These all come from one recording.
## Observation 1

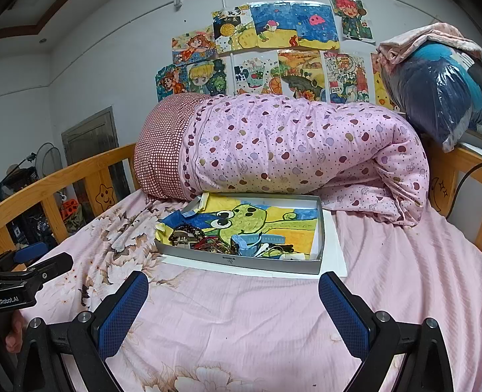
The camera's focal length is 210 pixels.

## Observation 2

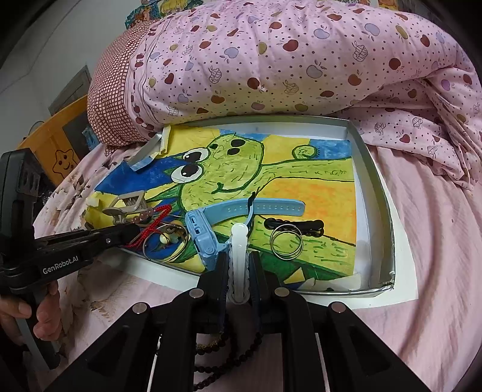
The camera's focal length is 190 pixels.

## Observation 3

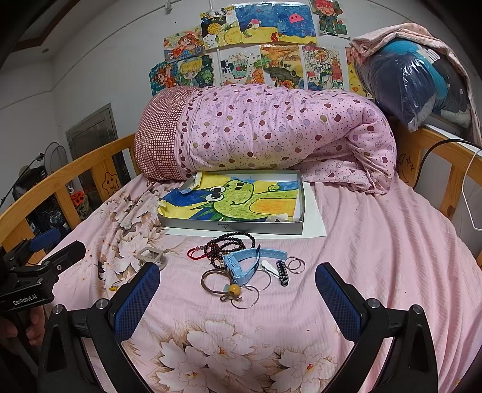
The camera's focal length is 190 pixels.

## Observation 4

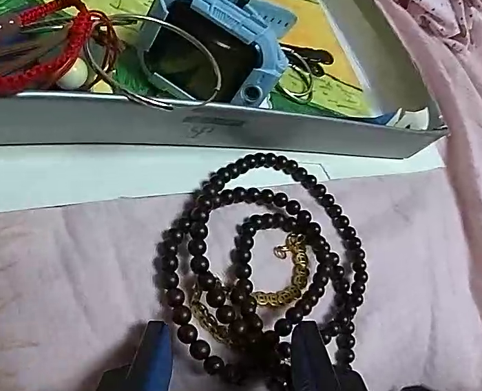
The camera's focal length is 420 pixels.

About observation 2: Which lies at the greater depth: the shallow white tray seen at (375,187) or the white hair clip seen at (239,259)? The shallow white tray is further.
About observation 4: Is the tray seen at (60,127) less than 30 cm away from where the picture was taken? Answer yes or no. yes
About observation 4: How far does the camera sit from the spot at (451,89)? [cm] About 33.2 cm.
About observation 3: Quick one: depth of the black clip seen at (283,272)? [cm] Roughly 28.7 cm from the viewpoint.
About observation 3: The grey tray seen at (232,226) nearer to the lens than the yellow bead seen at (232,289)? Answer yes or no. no
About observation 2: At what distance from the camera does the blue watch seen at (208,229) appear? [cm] That's 13.8 cm.
